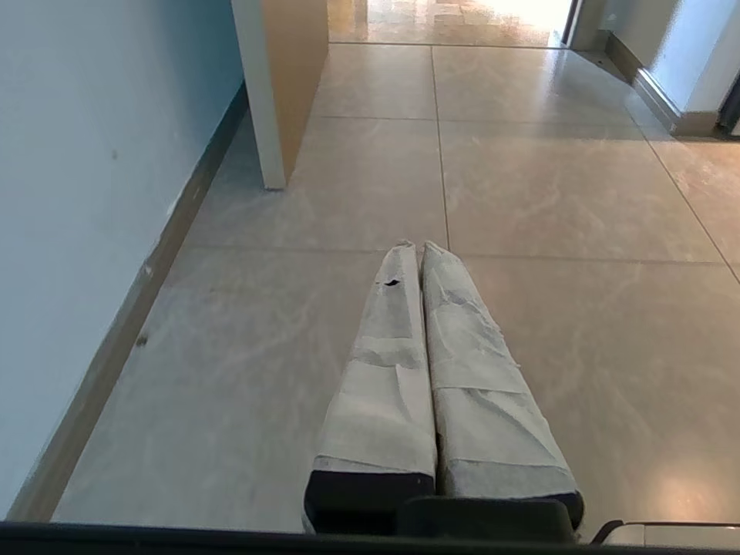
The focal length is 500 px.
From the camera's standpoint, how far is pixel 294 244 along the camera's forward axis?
3.711 ft

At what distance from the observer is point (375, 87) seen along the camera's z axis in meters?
1.713

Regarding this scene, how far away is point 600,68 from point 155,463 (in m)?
1.914

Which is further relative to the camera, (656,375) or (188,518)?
(656,375)

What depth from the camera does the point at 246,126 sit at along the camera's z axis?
4.931 ft

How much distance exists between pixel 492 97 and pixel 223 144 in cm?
88.6

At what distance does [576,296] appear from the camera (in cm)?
102.2

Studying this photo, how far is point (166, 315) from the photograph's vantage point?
3.211 ft

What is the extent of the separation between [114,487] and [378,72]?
154.2 cm

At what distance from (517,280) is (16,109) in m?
0.895

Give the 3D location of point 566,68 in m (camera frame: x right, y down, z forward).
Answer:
(0.720, -0.768, 1.840)

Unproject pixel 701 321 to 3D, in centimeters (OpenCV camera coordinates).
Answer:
(65.3, 8.6, 97.6)

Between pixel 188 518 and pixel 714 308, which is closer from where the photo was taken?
pixel 188 518

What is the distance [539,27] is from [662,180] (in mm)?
1165

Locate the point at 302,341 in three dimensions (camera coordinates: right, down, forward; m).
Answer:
(-0.126, 0.121, 0.934)

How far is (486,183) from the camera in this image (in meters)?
1.310

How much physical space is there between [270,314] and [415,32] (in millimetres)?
1597

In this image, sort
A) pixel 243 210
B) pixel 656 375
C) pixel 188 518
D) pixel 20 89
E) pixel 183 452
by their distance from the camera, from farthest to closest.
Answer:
1. pixel 243 210
2. pixel 656 375
3. pixel 183 452
4. pixel 188 518
5. pixel 20 89

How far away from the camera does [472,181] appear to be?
1.316 m

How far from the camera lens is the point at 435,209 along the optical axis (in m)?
1.227

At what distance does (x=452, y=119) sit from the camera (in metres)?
1.556

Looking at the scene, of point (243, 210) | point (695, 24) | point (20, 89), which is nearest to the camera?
point (20, 89)

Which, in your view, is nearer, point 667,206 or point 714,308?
point 714,308
